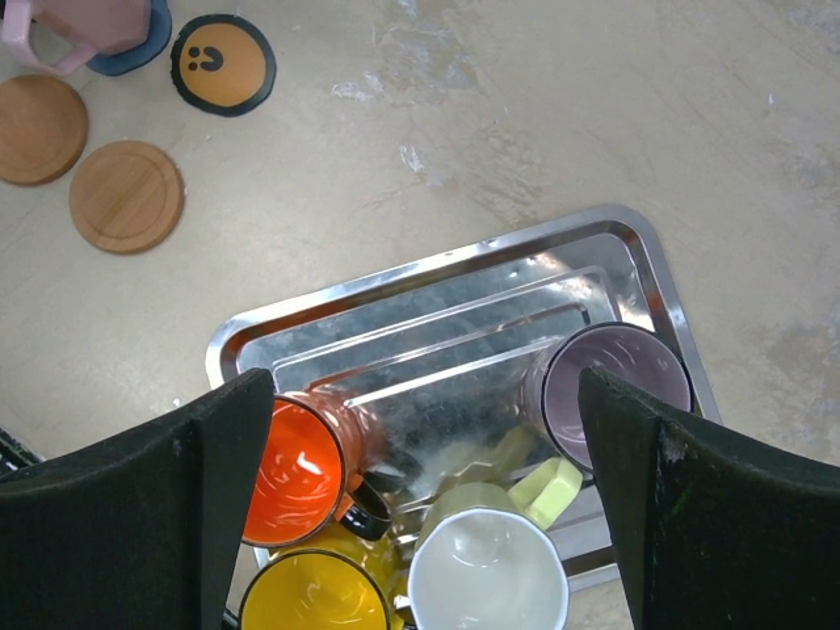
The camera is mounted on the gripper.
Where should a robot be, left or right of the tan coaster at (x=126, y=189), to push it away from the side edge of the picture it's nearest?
Left.

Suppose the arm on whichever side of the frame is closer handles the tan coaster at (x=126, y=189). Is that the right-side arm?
No.

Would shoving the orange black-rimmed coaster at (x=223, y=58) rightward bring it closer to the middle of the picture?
Yes.

